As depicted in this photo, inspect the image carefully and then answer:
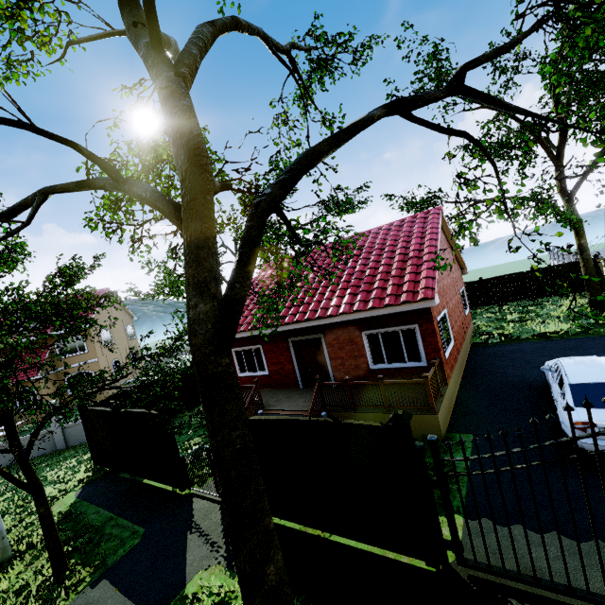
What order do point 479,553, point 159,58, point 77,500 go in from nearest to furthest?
point 159,58, point 479,553, point 77,500

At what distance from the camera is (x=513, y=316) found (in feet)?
61.0

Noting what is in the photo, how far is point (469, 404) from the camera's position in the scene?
9.72m

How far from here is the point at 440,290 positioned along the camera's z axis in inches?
456

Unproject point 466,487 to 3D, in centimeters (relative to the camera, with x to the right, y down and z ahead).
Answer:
(347, 391, 641)

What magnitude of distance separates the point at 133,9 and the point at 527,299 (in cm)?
2665

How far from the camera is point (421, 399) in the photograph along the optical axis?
9.21 m

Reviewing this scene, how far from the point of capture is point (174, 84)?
368cm

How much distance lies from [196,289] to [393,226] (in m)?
12.4

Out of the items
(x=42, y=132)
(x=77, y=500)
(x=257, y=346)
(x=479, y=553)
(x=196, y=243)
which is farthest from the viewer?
(x=257, y=346)

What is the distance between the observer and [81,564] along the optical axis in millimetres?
7090

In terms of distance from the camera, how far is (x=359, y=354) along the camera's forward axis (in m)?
11.3

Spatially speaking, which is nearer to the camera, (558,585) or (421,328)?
(558,585)

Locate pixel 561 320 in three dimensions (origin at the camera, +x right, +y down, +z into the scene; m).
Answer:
(13.26, 0.95, 15.52)

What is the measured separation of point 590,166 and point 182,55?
17.6 meters

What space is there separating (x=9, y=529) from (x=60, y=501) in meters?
1.29

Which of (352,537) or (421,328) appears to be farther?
(421,328)

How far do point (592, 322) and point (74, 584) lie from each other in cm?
2107

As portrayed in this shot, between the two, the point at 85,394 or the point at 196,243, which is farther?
the point at 85,394

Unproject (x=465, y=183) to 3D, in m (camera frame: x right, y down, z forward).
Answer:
(2.84, -2.07, 5.27)

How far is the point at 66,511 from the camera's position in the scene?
31.3 feet

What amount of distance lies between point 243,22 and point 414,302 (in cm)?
785

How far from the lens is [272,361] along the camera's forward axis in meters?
13.7
